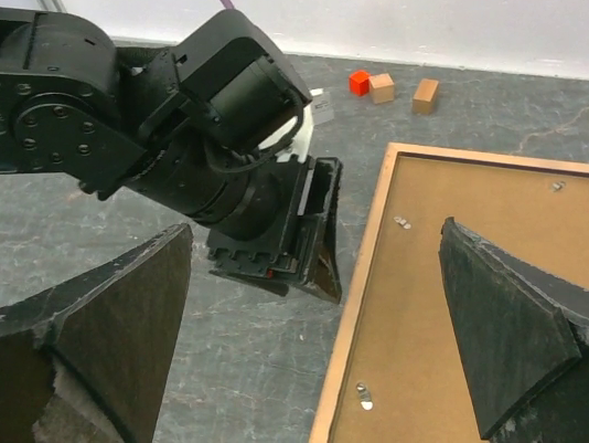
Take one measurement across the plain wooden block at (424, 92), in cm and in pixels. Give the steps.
Physical span ≈ 5.1 cm
Edges: (421, 114), (427, 79)
Span in pixels = √((427 - 421)² + (114 - 79)²) = 36 px
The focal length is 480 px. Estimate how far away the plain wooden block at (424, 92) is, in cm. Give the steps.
Distance = focal length · physical span / span in pixels = 480 · 5.1 / 36 = 68.0 cm
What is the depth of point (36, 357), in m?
0.068
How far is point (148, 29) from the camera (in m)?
0.919
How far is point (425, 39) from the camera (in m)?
0.753
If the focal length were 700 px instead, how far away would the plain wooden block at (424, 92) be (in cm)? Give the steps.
Distance = focal length · physical span / span in pixels = 700 · 5.1 / 36 = 99.2 cm
